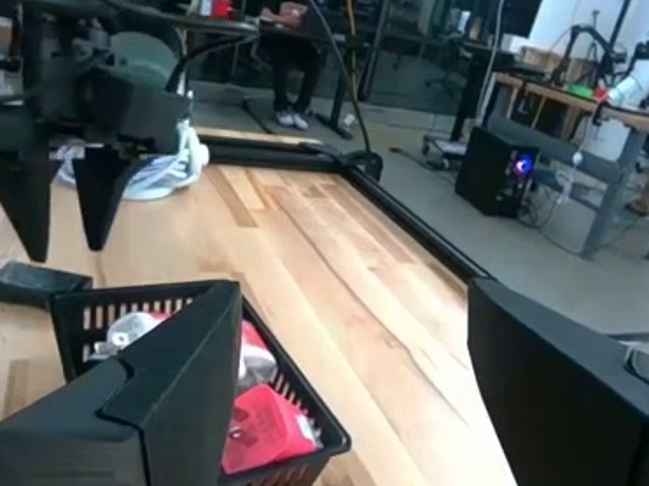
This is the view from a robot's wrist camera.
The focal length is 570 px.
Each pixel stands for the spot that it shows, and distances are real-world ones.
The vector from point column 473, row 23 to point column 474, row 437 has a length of 4.31 metres.
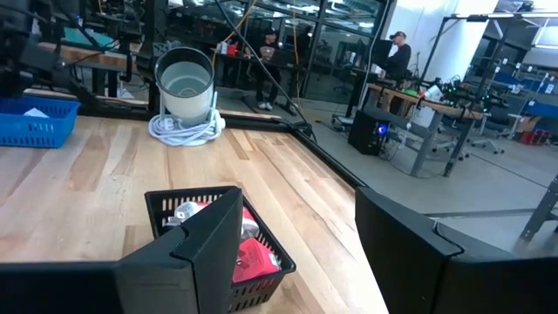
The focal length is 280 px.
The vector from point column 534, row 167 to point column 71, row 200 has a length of 5.12 metres.
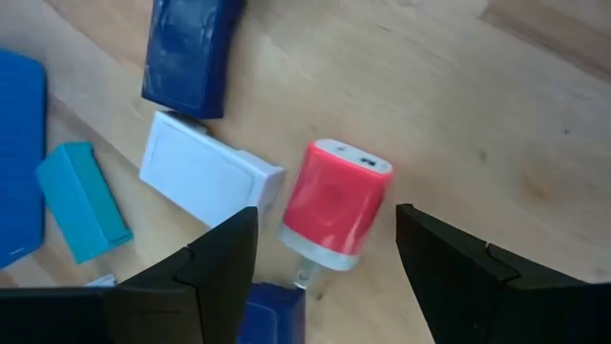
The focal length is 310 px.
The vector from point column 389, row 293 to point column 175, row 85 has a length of 0.12 metres.
